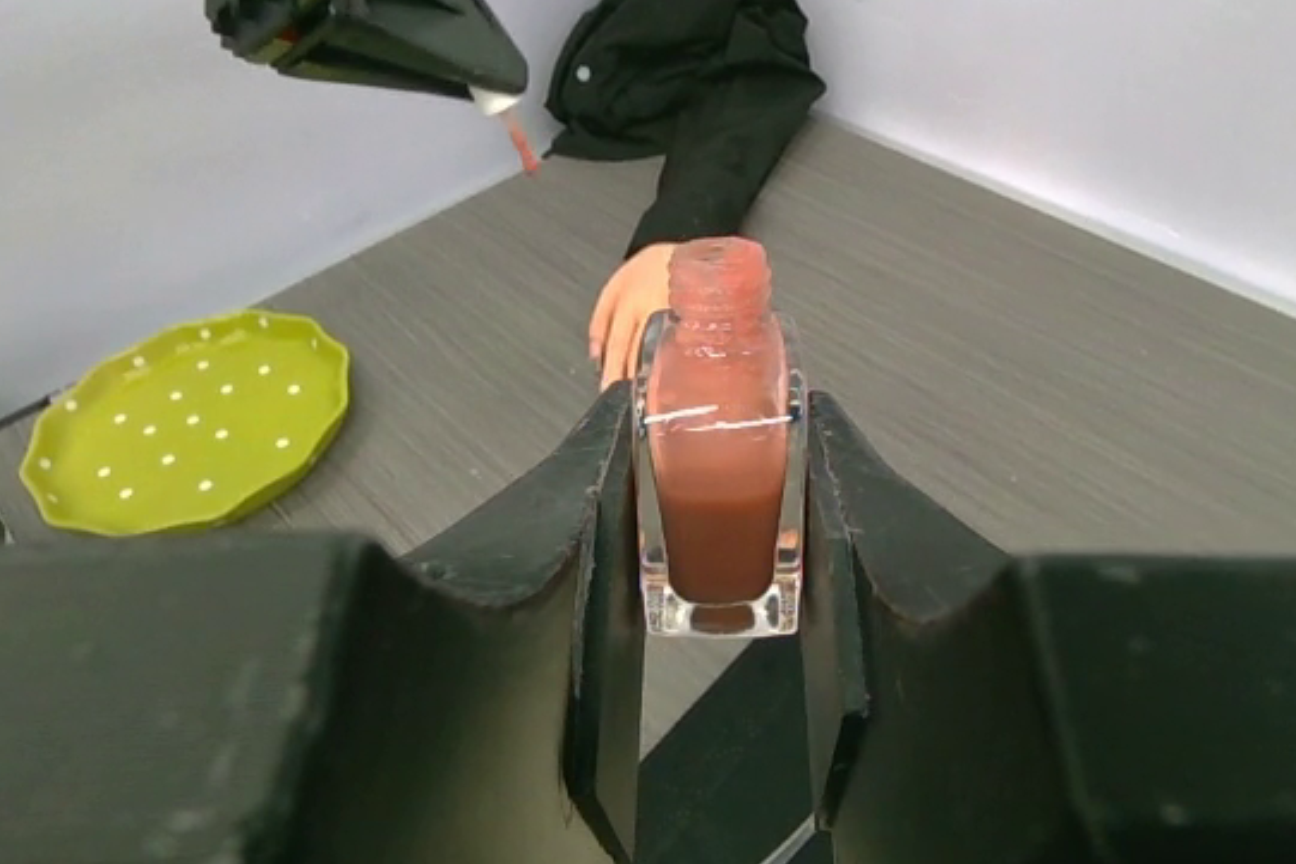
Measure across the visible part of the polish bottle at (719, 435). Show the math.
Real size ≈ 4.8 cm
Edge pixels: (719, 240), (719, 633)
Size in pixels = 633 − 240 = 393 px
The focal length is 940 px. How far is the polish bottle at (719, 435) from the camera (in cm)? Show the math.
Distance = focal length × real size ÷ size in pixels = 940 × 4.8 ÷ 393 = 11.5 cm
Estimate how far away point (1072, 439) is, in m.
0.588
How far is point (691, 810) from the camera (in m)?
0.416
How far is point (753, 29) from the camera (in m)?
0.879
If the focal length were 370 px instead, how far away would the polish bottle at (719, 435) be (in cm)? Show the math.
Distance = focal length × real size ÷ size in pixels = 370 × 4.8 ÷ 393 = 4.5 cm
